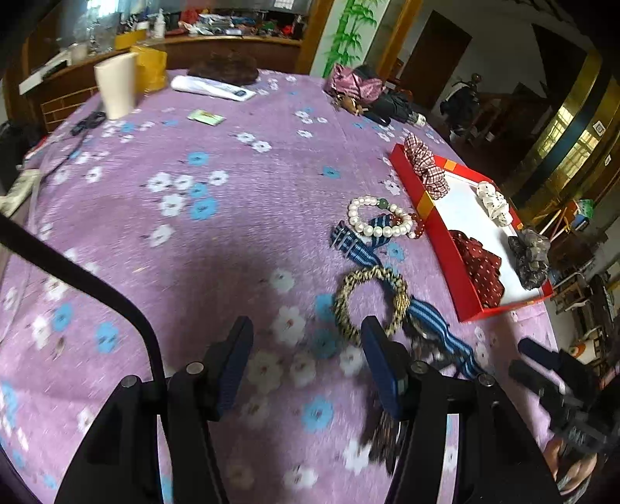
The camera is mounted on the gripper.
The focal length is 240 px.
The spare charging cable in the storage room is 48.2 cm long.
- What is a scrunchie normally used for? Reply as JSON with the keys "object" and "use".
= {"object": "scrunchie", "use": "tying back hair"}
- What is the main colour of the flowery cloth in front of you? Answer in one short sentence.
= The cloth is mainly purple.
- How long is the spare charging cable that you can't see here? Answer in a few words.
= 48.2 cm
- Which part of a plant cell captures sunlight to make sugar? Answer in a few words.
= The chloroplast
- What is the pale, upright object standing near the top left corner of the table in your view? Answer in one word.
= Cup
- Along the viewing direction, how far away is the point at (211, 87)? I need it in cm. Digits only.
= 30.8
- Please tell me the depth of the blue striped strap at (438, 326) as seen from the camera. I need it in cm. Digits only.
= 16.6
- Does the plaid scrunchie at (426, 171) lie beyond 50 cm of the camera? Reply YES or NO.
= NO.
